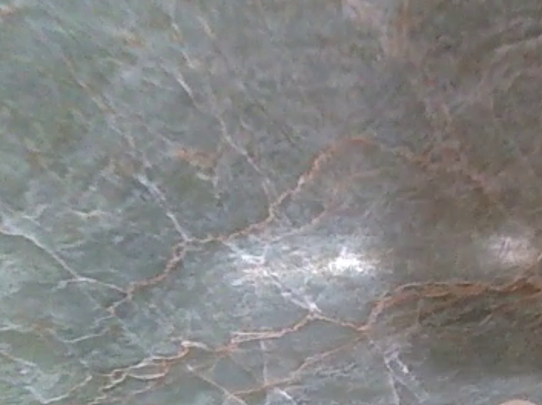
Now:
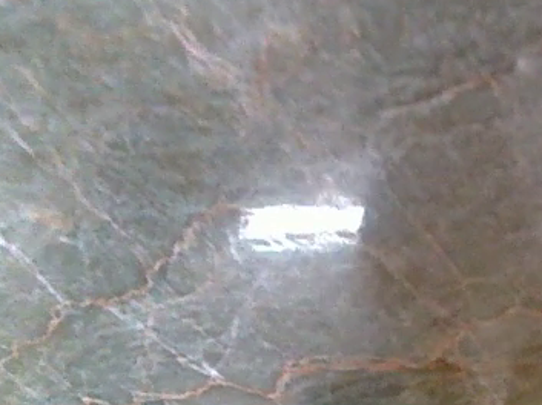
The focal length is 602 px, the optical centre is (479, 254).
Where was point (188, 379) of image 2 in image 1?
[287, 315]
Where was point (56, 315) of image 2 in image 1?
[176, 253]
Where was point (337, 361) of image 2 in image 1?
[428, 287]
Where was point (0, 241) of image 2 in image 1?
[143, 180]
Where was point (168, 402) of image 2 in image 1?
[263, 341]
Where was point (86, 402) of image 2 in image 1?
[185, 346]
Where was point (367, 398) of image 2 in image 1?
[451, 325]
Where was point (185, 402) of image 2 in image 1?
[279, 340]
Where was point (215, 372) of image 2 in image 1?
[314, 305]
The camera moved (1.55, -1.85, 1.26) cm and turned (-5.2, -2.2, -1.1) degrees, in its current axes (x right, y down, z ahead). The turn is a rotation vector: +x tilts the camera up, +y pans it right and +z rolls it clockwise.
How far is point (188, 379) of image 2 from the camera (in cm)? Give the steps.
Same point in image 1: (287, 315)
Lens distortion: small
Corrected for the turn = (287, 315) rotated by (5.2, 2.2, 1.1) degrees = (312, 256)
Shift in x = 312 - 188 = 124 px
Pixels from centre = 312 - 479 = -167 px
Depth = (focal length * move right - pixels from centre * move ahead) / shift = (602 * 1.55 - (-167) * 1.26) / 124 = (933.1 - (-210.42)) / 124 = 1143.52 / 124 = 9.2 cm
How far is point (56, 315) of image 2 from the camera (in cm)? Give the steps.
Same point in image 1: (176, 253)
Lens distortion: too large to triangulate
Depth ~ 8.5 cm
